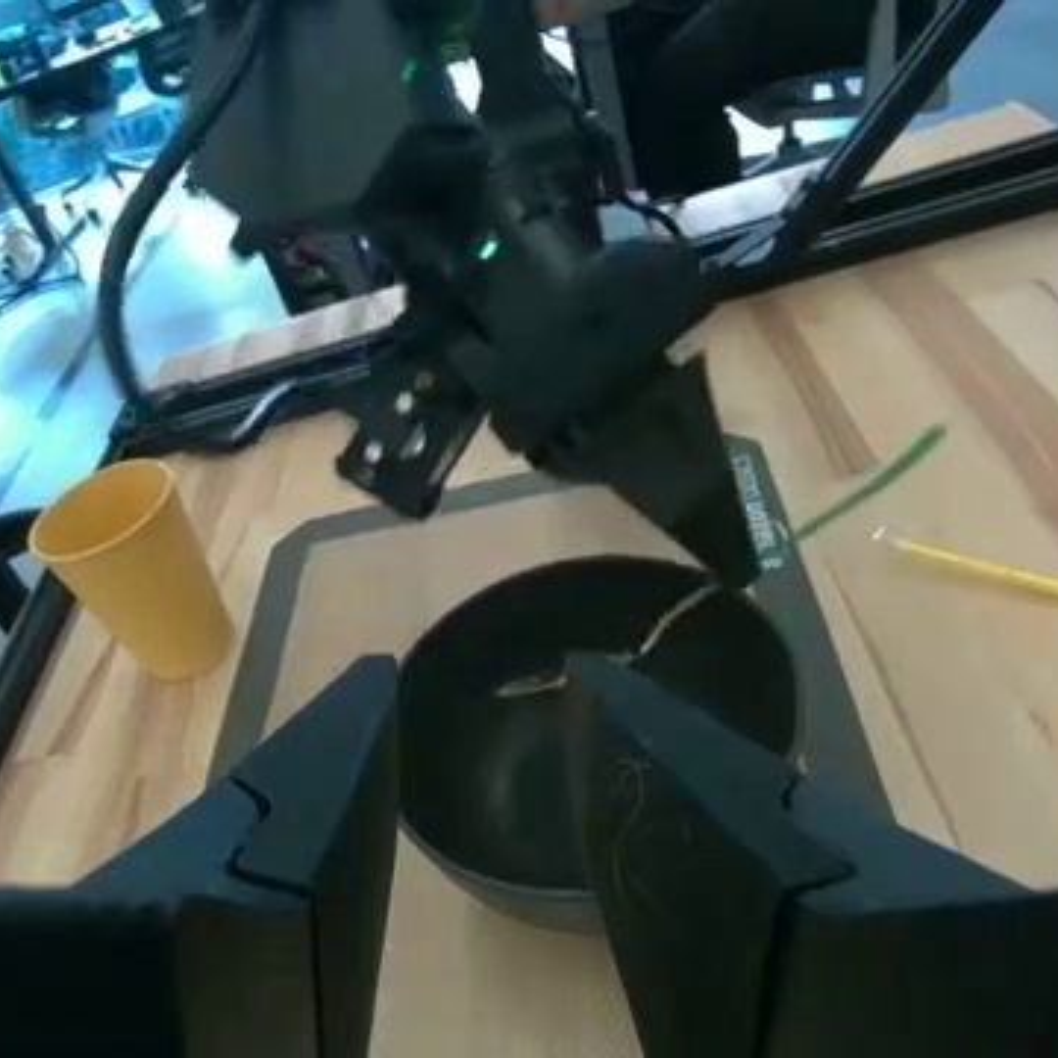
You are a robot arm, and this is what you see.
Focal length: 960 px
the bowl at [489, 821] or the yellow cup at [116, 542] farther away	yellow cup
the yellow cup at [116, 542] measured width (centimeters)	7.1
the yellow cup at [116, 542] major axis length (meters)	0.122
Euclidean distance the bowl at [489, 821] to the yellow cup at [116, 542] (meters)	0.228
